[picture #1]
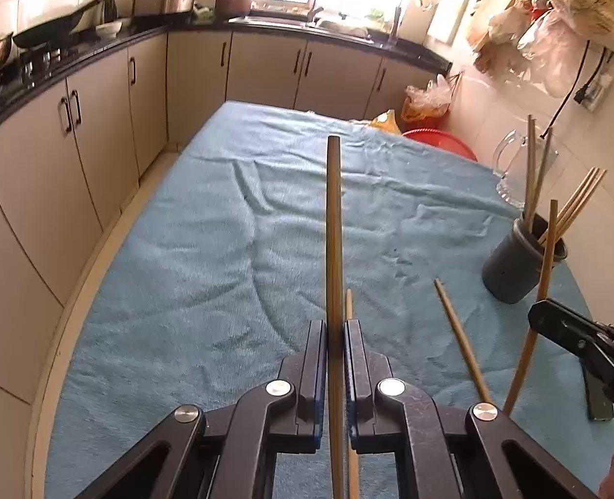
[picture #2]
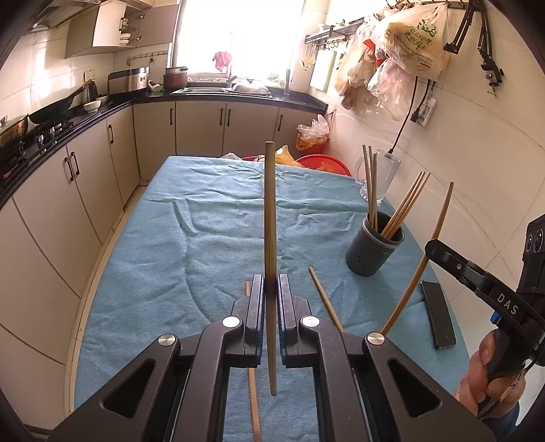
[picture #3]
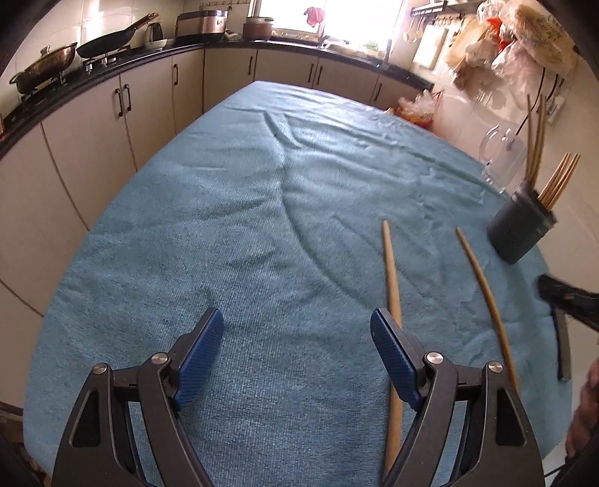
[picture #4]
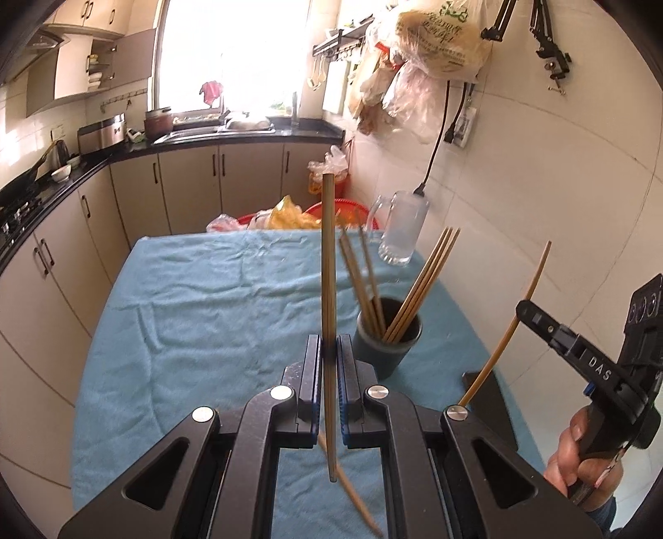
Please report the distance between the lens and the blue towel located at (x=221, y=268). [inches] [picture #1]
approx. 11.1 inches
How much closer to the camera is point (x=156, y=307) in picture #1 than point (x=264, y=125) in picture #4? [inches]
42.2 inches
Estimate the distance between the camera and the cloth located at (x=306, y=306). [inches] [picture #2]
approx. 3.6 inches
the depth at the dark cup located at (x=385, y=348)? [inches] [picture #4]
approx. 11.0 inches
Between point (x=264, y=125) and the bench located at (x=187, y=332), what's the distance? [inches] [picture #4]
approx. 55.0 inches
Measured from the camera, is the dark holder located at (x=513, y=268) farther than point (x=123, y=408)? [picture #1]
yes
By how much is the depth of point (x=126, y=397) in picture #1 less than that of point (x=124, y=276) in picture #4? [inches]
8.7 inches
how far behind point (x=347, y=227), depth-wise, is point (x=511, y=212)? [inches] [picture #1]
approx. 4.7 inches
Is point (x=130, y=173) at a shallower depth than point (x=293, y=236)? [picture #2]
no
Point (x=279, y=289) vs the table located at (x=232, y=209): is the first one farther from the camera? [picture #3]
no
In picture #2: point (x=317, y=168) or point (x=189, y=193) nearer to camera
point (x=189, y=193)
